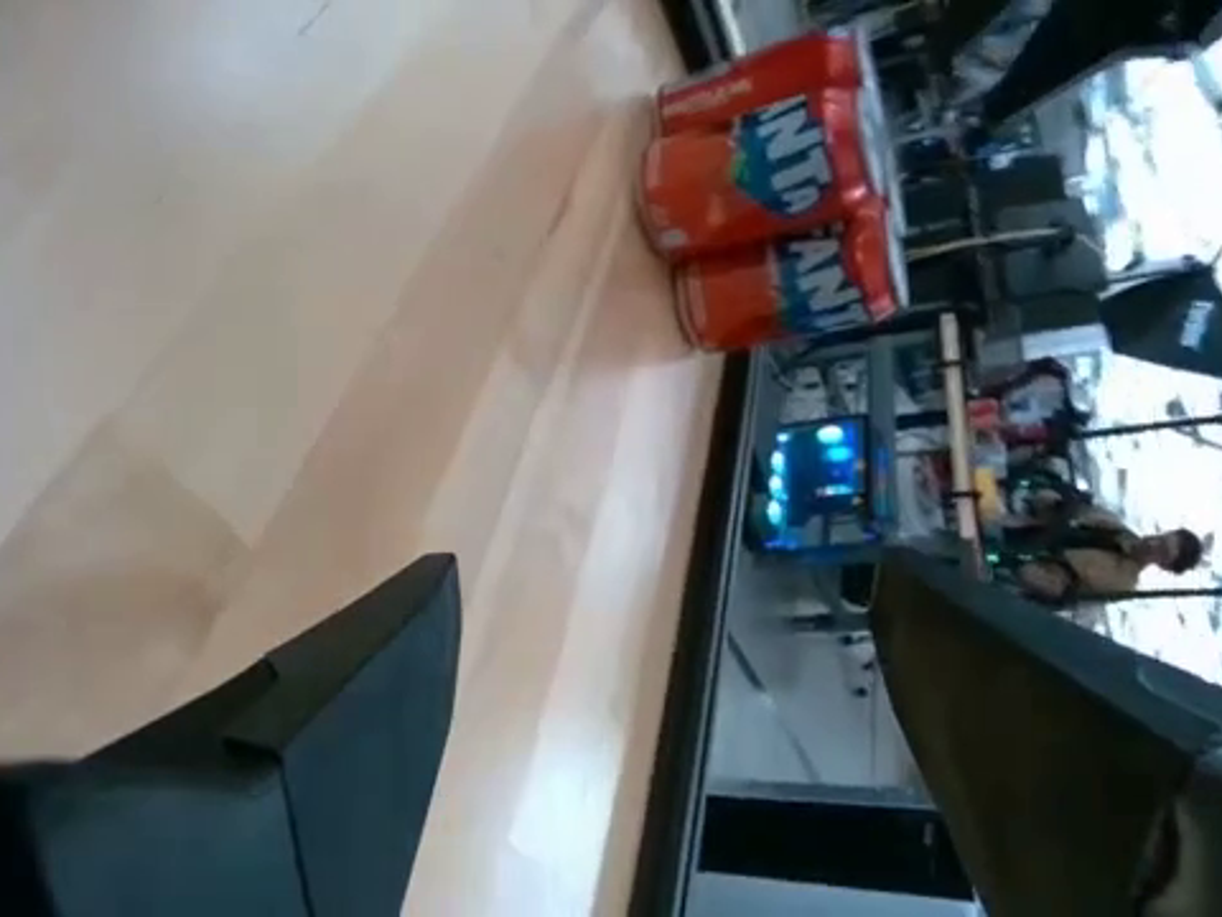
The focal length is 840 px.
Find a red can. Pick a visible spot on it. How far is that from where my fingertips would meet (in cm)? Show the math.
Where the fingertips would meet: at (648, 604), depth ≈ 10.9 cm
Red can: at (749, 182), depth ≈ 45.2 cm
Forward = object depth − fingertip depth = 45.2 − 10.9 = 34.3 cm
Right of the fingertips ≈ 8.8 cm
Down from the fingertips ≈ -17.0 cm
Total distance = √(forward² + right² + down²) = √(34.3² + 8.8² + (-17.0)²) = 39.3 cm
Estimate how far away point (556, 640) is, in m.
0.34
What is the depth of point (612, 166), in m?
0.45
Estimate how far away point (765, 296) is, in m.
0.48
